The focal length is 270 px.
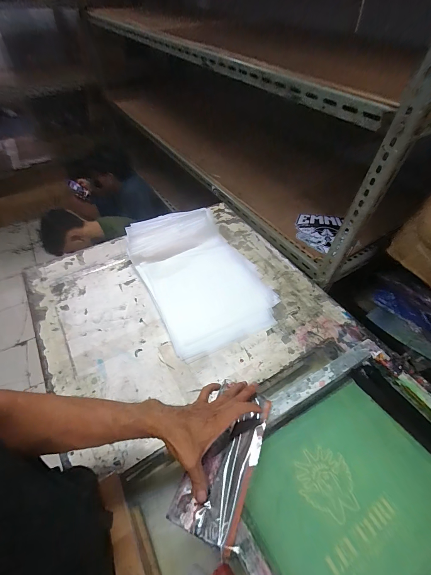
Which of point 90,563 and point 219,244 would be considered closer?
point 90,563

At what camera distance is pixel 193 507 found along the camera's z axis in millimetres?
376

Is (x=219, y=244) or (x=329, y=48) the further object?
(x=329, y=48)

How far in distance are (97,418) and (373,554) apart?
44.4cm

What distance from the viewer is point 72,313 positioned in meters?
0.702

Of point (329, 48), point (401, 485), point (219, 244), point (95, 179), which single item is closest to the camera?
point (401, 485)

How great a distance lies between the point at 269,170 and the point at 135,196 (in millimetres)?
916

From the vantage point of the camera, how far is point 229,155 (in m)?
1.245

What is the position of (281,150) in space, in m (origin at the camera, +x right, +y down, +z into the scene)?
(0.260, -0.536, 1.059)

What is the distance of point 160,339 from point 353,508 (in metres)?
0.478

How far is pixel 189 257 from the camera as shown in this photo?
0.806 metres

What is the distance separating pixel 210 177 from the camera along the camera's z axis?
1039mm

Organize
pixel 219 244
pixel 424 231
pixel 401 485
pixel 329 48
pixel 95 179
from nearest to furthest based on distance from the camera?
pixel 401 485
pixel 424 231
pixel 219 244
pixel 329 48
pixel 95 179

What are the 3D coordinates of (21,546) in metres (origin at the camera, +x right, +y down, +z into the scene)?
(-0.278, 0.371, 0.387)

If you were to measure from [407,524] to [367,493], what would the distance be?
2.46 inches

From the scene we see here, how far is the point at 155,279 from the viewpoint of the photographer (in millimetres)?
763

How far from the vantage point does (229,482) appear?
0.395 metres

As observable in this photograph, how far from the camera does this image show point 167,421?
38.4 centimetres

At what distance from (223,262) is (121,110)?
50.99 inches

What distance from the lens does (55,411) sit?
349 millimetres

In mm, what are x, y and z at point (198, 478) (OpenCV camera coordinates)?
(-23, 266, 376)

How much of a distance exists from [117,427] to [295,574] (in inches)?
12.60

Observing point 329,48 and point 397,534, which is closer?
point 397,534
